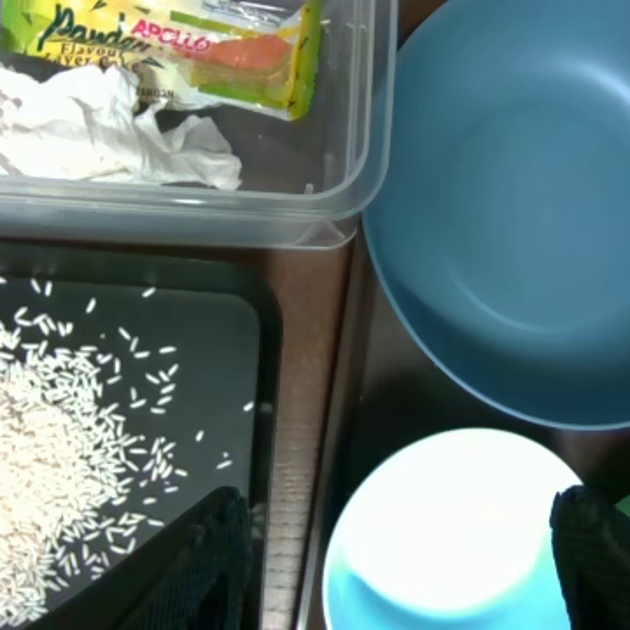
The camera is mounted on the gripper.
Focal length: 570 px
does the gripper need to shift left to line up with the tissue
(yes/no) Yes
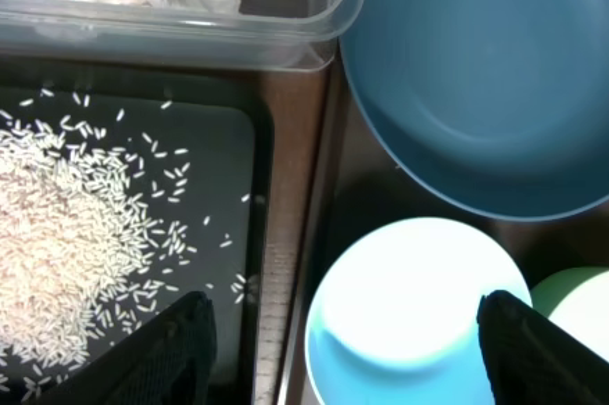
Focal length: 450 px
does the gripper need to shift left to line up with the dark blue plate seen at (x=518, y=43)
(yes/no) No
